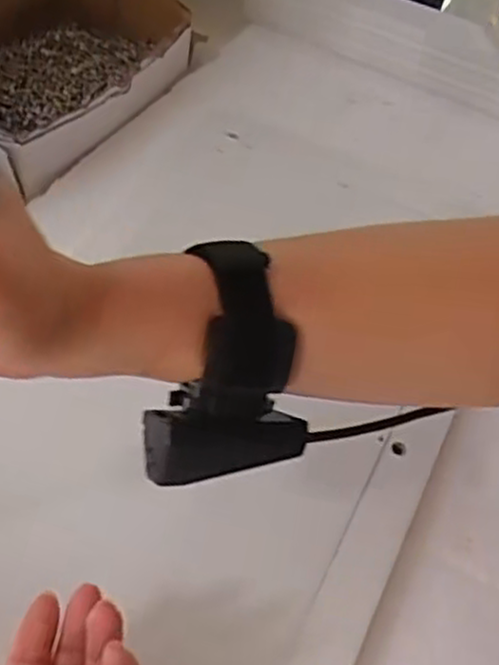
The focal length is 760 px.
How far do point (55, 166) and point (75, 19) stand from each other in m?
0.227

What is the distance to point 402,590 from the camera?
15.74 inches

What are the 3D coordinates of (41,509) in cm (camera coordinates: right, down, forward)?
(-10.3, 8.6, 38.1)

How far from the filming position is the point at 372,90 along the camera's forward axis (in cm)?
66.8

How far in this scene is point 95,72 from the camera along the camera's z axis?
0.639m

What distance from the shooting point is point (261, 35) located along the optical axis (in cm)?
69.8

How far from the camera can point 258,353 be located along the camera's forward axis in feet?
1.016

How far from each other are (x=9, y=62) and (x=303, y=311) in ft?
1.511

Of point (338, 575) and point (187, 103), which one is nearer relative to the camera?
point (338, 575)

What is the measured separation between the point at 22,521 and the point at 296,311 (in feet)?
0.584

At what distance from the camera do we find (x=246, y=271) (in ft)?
0.991

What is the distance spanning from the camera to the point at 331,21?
687 mm

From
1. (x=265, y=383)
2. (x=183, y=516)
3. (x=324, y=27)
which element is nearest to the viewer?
(x=265, y=383)

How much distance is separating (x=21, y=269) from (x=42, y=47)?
1.574 ft

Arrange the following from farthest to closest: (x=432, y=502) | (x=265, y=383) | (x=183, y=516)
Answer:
(x=432, y=502) → (x=183, y=516) → (x=265, y=383)

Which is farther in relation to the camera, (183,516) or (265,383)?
(183,516)

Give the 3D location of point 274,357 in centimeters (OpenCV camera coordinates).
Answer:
(1.0, 0.9, 31.2)

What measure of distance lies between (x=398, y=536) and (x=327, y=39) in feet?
1.561

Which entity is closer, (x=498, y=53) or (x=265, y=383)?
(x=265, y=383)

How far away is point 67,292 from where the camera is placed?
0.266m

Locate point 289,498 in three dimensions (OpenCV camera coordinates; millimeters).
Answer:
(20, 83, 403)

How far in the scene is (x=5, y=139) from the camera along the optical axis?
510 mm

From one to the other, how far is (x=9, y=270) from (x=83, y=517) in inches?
6.97
